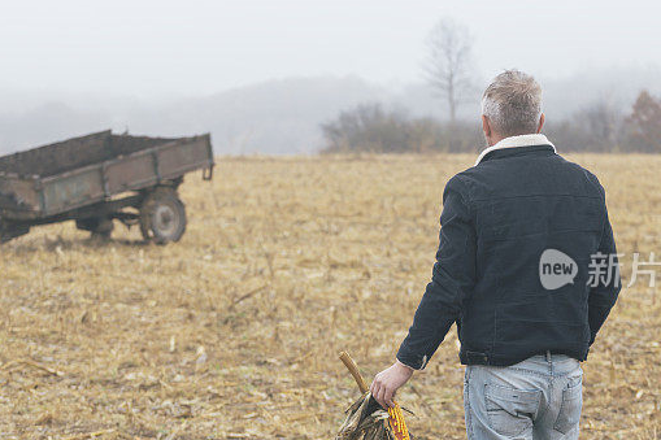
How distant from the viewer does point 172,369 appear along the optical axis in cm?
795

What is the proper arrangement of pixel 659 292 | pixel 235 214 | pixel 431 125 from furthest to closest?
pixel 431 125, pixel 235 214, pixel 659 292

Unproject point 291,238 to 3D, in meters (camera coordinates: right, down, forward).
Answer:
(-0.70, 0.33, 15.61)

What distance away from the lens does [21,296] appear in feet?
33.5

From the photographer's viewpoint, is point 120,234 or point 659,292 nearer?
point 659,292

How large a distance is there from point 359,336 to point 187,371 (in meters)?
2.01

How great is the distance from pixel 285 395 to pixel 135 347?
1983 mm

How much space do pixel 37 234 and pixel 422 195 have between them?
32.0ft

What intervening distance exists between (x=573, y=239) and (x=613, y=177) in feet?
77.5

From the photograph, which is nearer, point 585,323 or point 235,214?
point 585,323

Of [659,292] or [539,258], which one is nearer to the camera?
[539,258]

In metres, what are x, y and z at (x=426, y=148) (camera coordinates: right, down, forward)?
(4.69, -3.47, 43.28)

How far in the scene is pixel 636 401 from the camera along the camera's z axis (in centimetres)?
722

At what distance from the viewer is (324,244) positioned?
14.9 m

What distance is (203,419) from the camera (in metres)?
6.70

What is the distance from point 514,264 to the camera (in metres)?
3.15

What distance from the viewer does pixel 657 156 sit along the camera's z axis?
37.6m

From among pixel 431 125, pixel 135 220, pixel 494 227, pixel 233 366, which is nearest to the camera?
pixel 494 227

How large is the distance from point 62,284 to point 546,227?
8.81 metres

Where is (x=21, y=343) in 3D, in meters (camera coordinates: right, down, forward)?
(-3.03, 1.21, 8.48)

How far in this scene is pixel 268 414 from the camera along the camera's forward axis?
6.83 metres

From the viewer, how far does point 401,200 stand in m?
20.9

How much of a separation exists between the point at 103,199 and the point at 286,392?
22.2 feet
